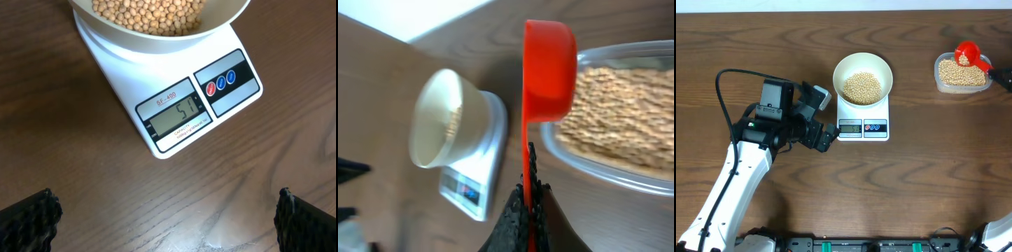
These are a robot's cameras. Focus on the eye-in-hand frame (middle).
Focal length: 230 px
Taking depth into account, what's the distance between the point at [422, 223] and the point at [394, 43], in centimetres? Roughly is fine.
I get 82 centimetres.
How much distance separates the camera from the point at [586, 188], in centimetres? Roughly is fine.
Depth: 27 centimetres.
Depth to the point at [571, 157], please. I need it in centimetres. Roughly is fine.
It's about 22 centimetres away.
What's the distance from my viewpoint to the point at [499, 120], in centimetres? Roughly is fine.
39 centimetres or so.
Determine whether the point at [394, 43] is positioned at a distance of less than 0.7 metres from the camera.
Nope.
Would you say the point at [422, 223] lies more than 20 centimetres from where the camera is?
Yep.
